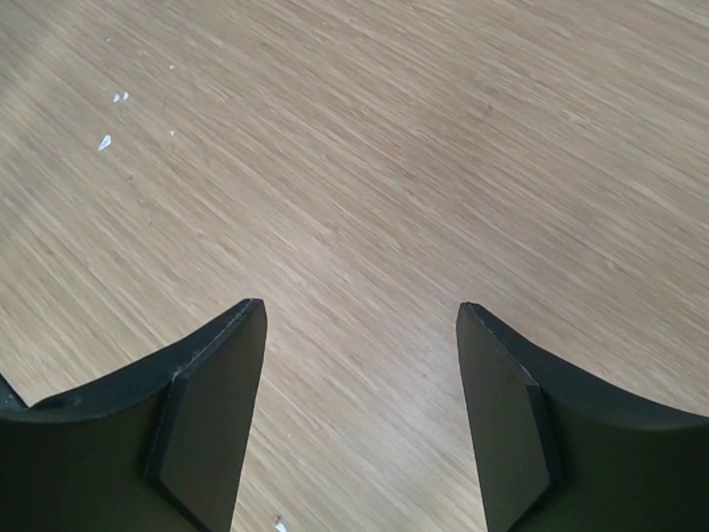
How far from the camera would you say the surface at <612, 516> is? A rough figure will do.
Estimated at 6 centimetres.

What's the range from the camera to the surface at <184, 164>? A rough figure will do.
43 centimetres or so.

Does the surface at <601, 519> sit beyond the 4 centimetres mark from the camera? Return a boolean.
true

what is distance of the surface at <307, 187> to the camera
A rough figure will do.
The camera is 39 centimetres from the surface at <307, 187>.

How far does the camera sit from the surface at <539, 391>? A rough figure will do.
About 8 centimetres from the camera.

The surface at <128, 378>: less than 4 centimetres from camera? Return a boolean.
false

